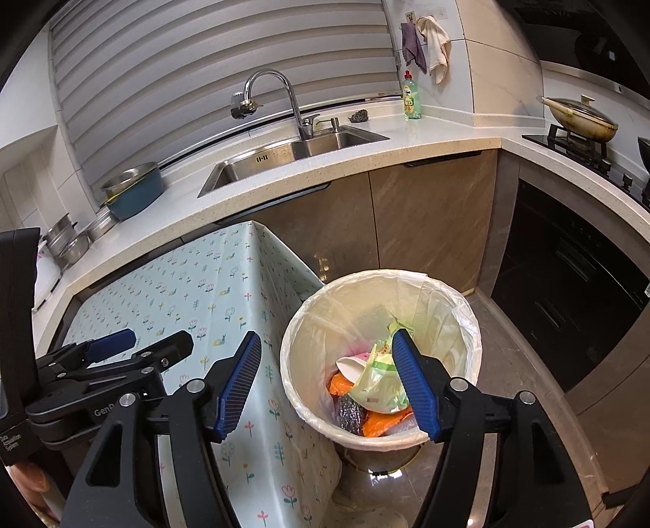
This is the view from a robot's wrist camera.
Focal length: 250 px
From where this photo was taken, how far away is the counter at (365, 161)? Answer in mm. 560 millimeters
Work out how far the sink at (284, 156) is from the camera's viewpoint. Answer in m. 0.945 meters
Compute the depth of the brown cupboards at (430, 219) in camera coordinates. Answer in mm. 740 millimeters
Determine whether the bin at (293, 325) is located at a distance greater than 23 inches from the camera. no
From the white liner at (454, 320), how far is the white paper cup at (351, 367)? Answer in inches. 8.1 inches
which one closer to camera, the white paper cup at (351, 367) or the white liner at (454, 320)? the white liner
